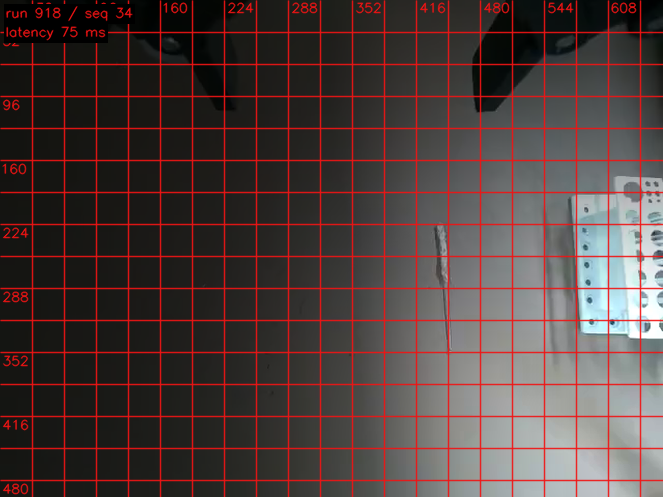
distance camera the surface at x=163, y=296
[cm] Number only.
56.8

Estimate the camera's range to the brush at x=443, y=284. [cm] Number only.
60.6

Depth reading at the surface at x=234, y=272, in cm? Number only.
58.2

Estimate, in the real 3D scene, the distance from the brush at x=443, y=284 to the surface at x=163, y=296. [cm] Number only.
41.1

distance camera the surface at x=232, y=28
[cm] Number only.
63.9

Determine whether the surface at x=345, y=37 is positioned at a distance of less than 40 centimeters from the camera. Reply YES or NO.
NO

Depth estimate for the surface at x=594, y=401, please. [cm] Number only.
60.0

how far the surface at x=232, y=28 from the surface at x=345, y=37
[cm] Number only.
18.2

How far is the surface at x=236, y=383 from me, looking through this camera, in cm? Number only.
55.9

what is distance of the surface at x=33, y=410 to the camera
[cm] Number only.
53.2

